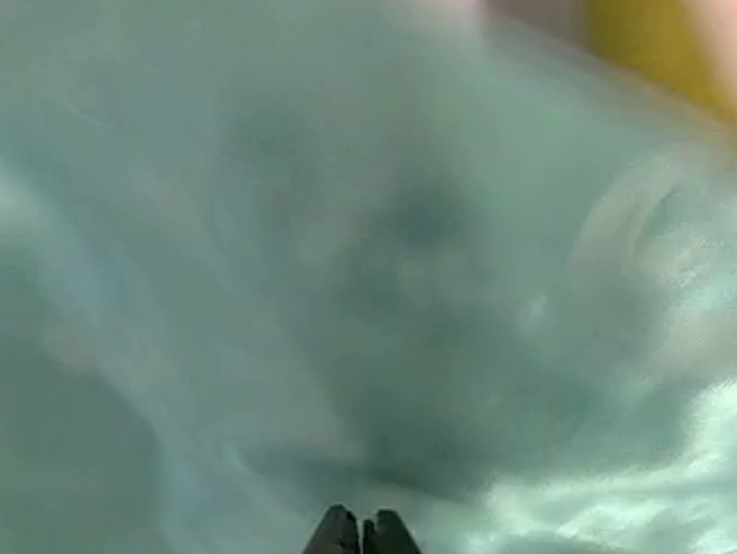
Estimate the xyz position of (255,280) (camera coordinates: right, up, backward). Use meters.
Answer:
(-0.020, -0.001, -0.158)

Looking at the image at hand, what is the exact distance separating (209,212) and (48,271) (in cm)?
3.2

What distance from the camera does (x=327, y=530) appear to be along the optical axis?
0.418 feet

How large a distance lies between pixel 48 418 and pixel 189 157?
0.056 m

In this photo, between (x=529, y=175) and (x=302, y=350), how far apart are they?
1.94 inches

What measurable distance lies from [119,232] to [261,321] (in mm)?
29

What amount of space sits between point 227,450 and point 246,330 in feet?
0.078

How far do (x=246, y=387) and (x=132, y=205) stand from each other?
38mm

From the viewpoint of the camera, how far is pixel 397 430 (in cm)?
15.9

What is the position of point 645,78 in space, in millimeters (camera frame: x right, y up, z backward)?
(45, 32, -149)

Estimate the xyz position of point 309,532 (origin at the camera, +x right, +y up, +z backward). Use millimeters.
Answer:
(-12, -49, -164)

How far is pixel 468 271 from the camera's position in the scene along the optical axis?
15.2 centimetres

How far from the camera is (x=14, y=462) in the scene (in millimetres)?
166

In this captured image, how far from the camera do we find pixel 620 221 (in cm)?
15.0

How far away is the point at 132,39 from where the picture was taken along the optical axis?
6.06 inches

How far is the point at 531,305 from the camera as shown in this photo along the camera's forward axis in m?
0.152

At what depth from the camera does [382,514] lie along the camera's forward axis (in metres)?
0.137

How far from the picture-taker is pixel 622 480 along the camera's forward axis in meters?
0.157
